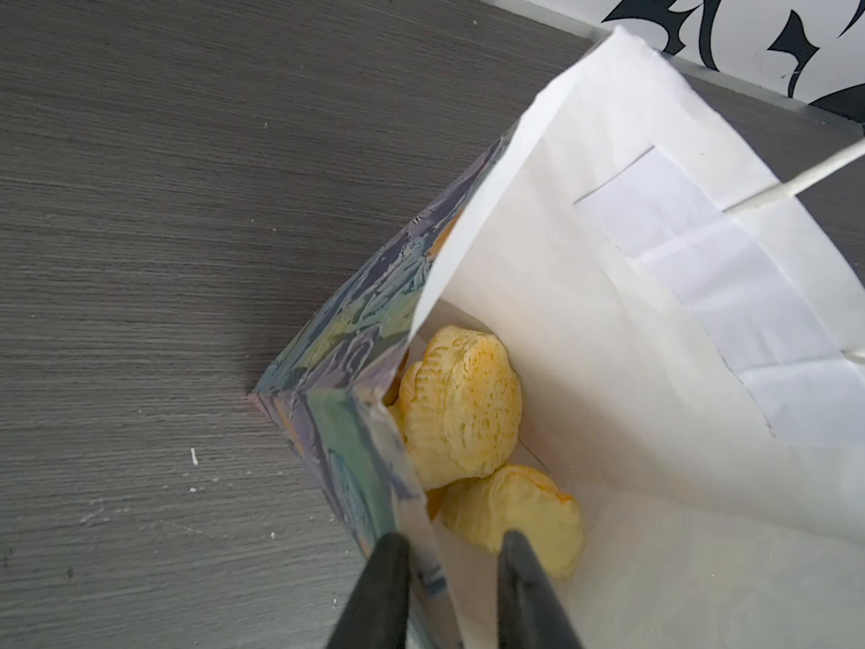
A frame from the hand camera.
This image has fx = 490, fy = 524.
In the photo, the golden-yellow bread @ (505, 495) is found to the right of the gripper.
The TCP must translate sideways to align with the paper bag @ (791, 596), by 13.5 centimeters right.
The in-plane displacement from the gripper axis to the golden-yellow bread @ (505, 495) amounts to 3.1 centimeters right and 9.0 centimeters down.
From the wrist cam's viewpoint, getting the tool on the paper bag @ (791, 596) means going down.
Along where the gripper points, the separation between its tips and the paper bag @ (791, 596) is 5.4 centimeters.
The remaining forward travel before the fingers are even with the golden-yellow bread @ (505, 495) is 9.7 centimeters.
